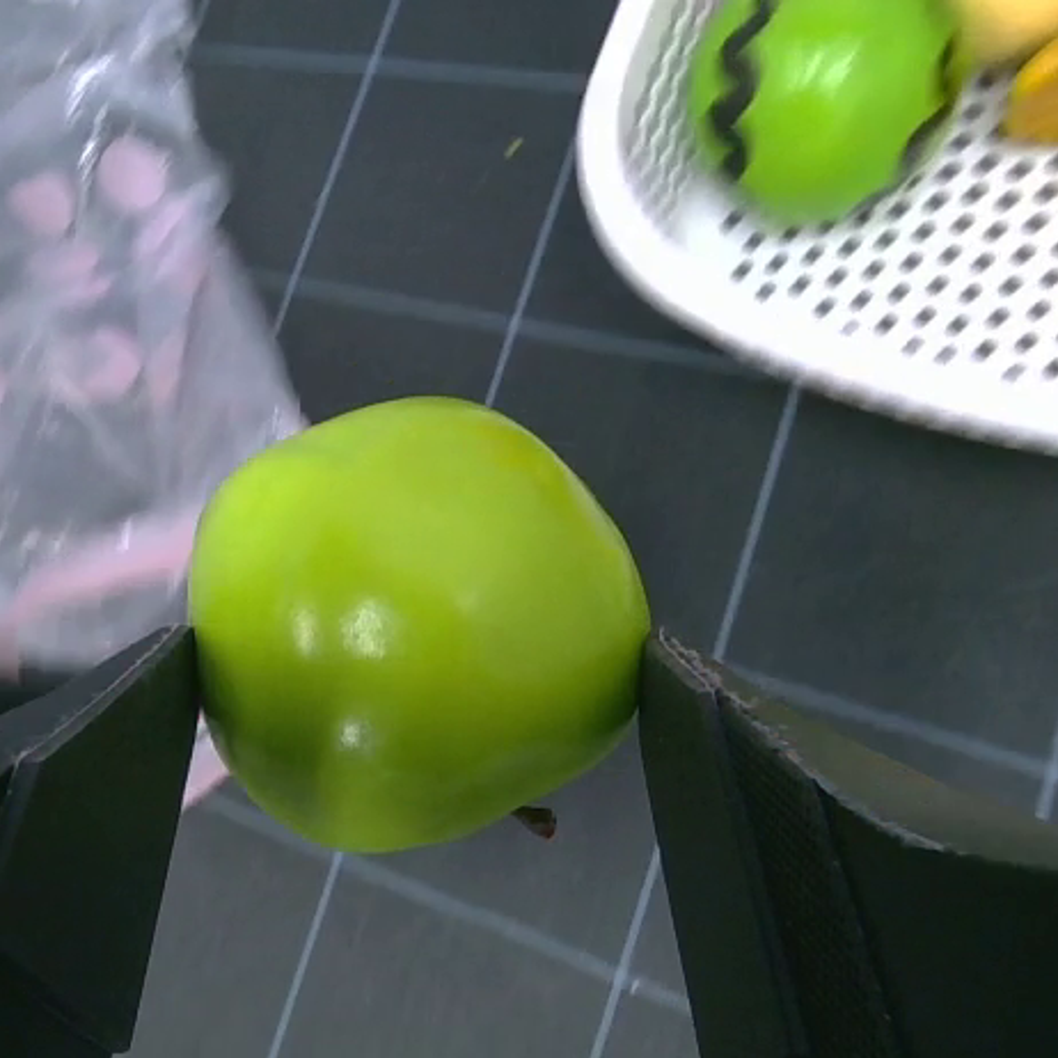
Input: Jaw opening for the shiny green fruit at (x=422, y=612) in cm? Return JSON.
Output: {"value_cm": 7.2}
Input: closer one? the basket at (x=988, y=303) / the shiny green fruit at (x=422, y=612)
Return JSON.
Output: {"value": "shiny green fruit"}
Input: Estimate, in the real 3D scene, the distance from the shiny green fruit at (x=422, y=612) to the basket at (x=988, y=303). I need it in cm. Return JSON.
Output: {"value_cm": 27.1}
